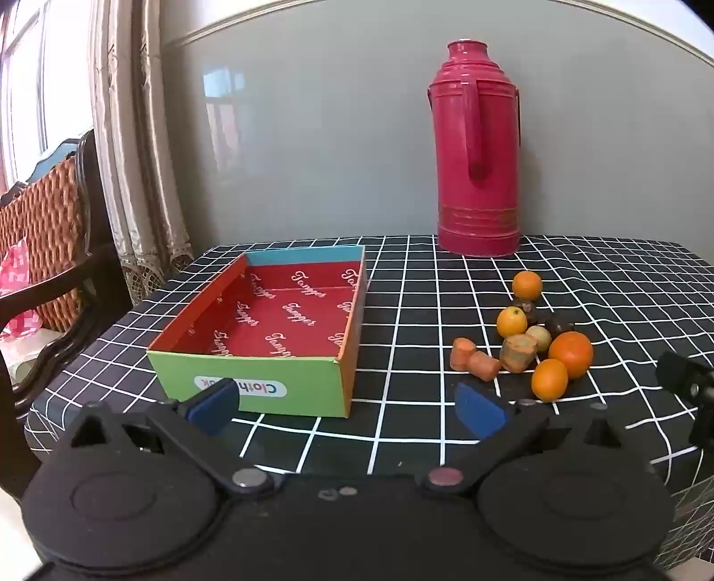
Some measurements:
Operator: What is the depth value of the spot at x=330, y=463? Give it in millimetres.
Robot: 197 mm
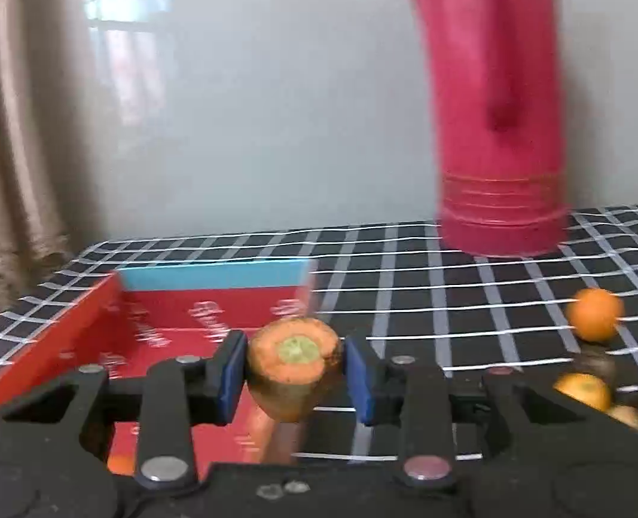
Operator: What is the depth value of the spot at x=527, y=42? Give it in millimetres.
Robot: 320 mm
